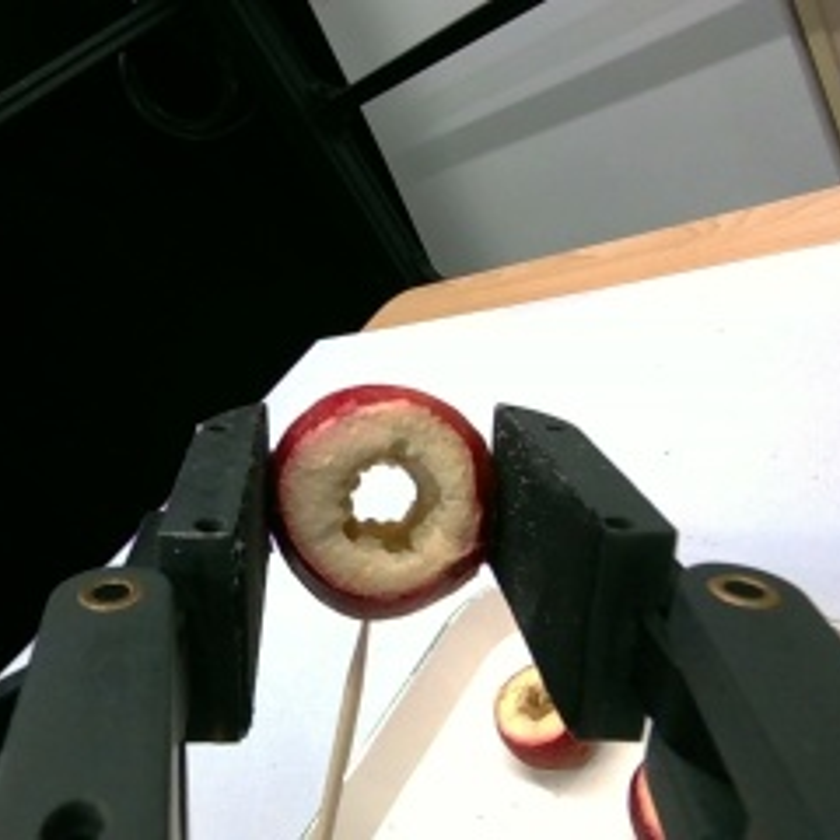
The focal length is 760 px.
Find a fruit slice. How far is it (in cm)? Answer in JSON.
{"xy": [537, 736], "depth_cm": 20.6}
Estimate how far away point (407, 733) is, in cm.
24.8
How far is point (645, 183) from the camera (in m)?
1.45
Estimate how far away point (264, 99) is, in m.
1.29
